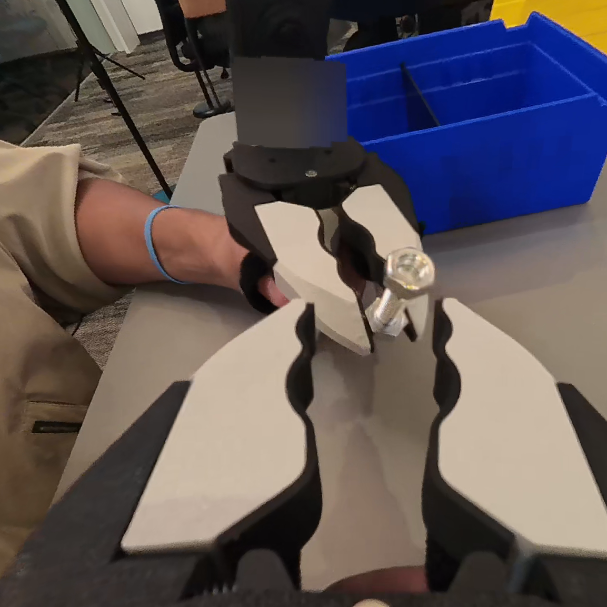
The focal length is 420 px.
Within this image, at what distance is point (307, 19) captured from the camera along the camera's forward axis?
7.81 inches

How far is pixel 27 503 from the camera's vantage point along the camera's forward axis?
0.343 meters

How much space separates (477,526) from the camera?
0.197ft

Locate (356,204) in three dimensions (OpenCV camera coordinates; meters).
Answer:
(0.030, -0.050, 0.217)

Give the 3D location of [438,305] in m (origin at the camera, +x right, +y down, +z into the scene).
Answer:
(0.040, 0.001, 0.115)

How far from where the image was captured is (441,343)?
0.356 feet

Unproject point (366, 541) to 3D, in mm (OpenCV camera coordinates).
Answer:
(36, 128, 216)

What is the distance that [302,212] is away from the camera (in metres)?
0.213

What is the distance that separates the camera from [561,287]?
0.296m

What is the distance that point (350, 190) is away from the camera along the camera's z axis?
0.228m

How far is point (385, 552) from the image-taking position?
209 mm

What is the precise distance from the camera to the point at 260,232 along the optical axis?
20.4cm
